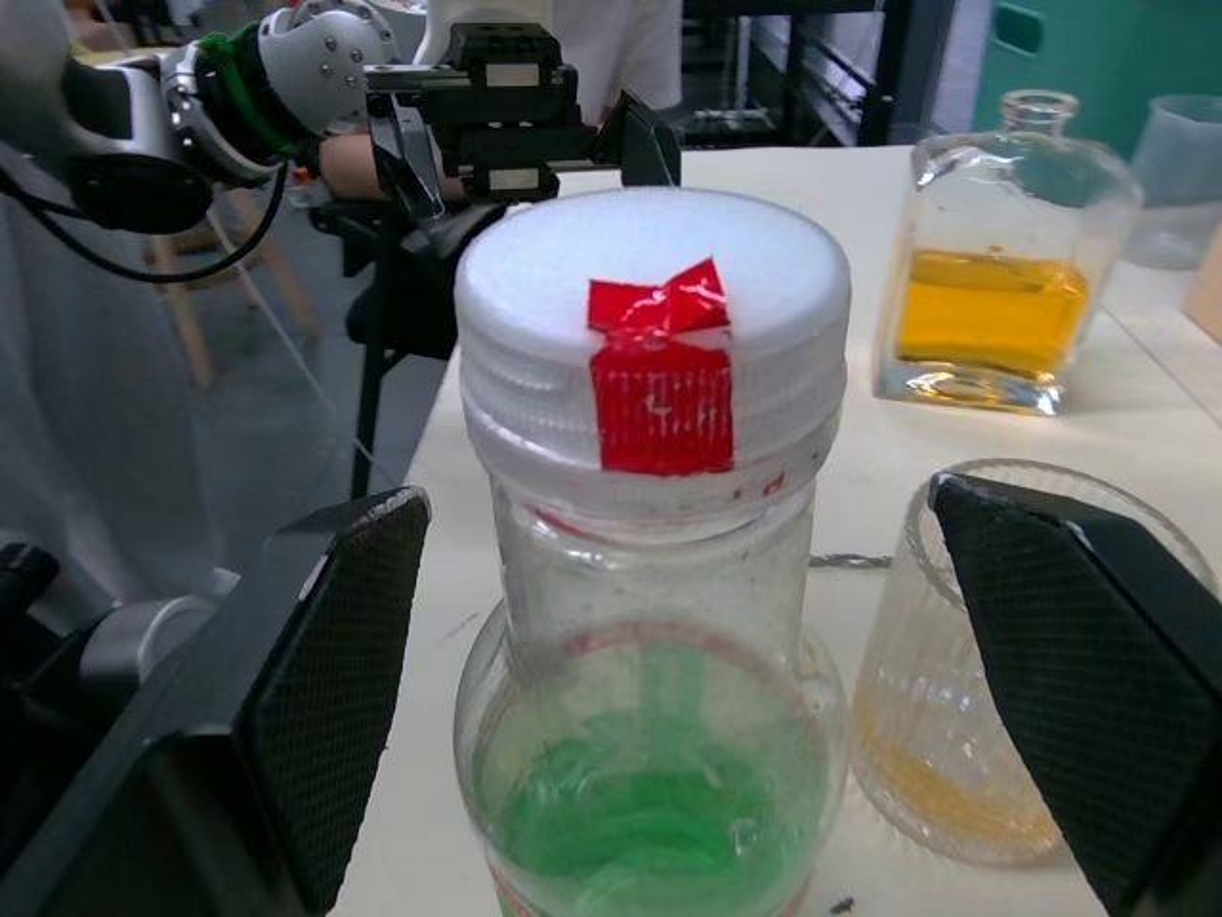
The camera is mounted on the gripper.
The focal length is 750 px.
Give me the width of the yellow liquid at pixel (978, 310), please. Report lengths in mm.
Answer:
About 76 millimetres across.
